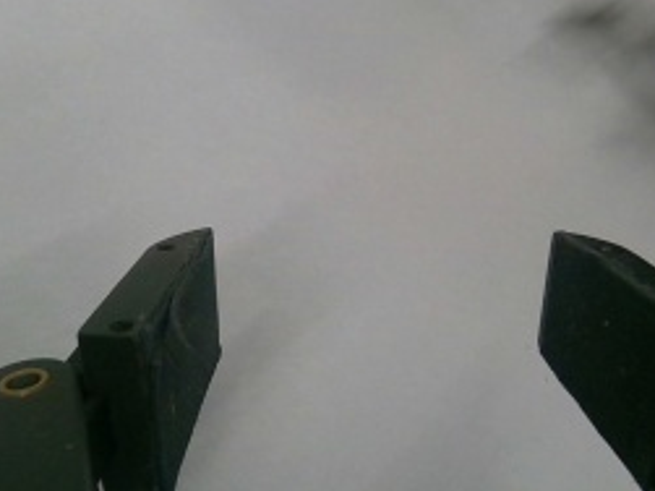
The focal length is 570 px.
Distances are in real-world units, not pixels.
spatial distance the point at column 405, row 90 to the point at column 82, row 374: 182 mm
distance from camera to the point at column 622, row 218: 244 mm
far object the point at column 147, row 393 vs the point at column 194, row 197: the point at column 194, row 197
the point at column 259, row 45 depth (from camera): 202 mm
